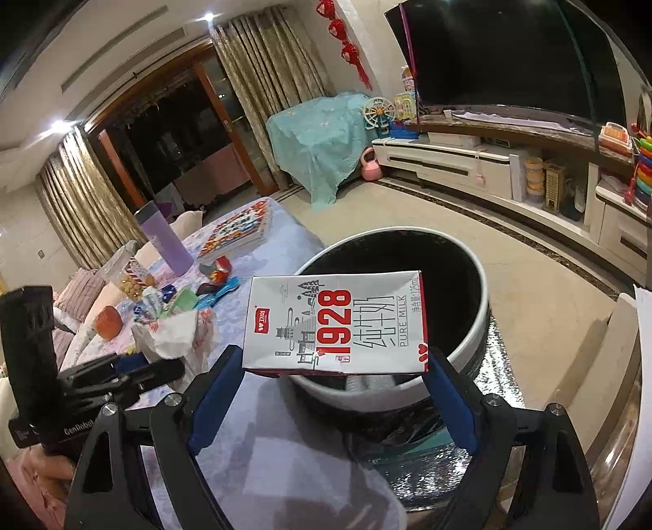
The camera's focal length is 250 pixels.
Is the milk carton at [338, 324] in front of the point at [266, 158], as seen from the camera?
(a) Yes
(b) No
a
quick q: the point at [417, 107] under 600 mm from the cam?
(a) No
(b) Yes
a
closest to cam between the point at [480, 211] and the point at [265, 136]?
(a) the point at [480, 211]
(b) the point at [265, 136]
a
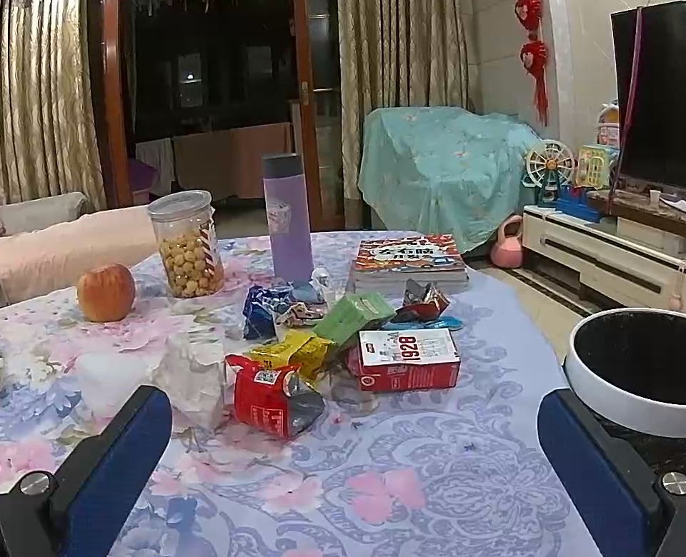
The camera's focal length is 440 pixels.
Is the table at [414, 523] in front of the point at [151, 408], as seen from the camera?
(a) Yes
(b) No
b
quick q: the point at [481, 59] under 5000 mm from the cam?
(a) No
(b) Yes
b
closest to cam between the point at [323, 71] and the point at [633, 101]?
(a) the point at [323, 71]
(b) the point at [633, 101]
b
